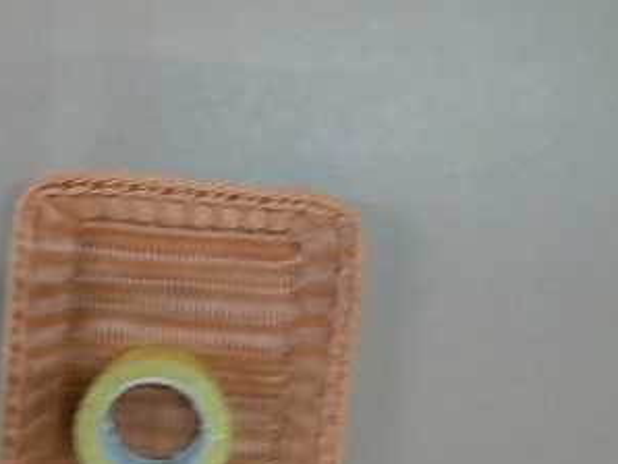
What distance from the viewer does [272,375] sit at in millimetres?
627

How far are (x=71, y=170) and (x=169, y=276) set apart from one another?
110 millimetres

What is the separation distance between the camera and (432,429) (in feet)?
2.122

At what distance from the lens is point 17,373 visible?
554mm

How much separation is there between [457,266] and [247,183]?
17.6 cm

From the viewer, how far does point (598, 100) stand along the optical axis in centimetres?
64.6

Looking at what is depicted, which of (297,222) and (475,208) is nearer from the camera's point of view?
(297,222)

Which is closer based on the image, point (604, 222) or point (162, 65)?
point (162, 65)

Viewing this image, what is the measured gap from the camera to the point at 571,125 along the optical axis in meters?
0.644

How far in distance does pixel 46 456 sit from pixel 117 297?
0.133 m

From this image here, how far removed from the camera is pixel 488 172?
2.095ft

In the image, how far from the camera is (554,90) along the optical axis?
641mm

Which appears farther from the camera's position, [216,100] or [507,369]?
[507,369]

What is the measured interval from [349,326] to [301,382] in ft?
0.228

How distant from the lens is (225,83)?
1.996ft

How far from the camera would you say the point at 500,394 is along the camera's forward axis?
65.2 cm

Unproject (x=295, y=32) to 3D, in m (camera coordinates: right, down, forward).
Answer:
(-0.011, -0.152, 0.612)

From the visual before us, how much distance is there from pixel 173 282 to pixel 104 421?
115 mm

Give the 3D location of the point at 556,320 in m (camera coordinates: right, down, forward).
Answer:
(0.194, 0.070, 0.653)

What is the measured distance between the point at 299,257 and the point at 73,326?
0.182 m

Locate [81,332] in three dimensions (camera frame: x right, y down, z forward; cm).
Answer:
(-17.6, 7.8, 60.6)
